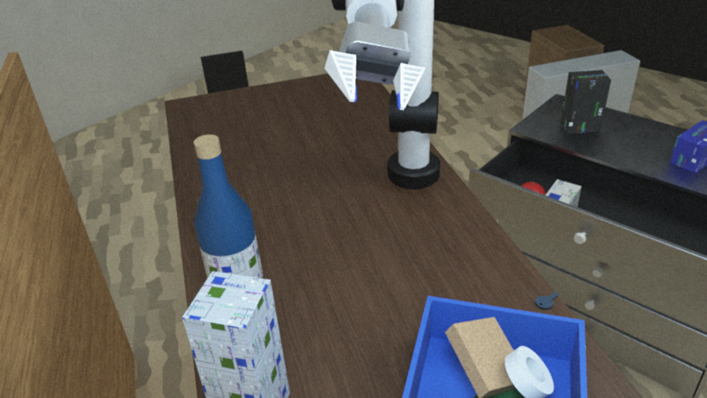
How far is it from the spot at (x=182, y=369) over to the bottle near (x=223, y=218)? 133.1 centimeters
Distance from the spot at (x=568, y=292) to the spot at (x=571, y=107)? 57.3 centimeters
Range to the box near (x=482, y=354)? 71.6 centimeters
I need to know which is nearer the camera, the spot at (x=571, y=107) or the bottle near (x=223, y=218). The bottle near (x=223, y=218)
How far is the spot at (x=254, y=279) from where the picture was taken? 68.1 centimeters
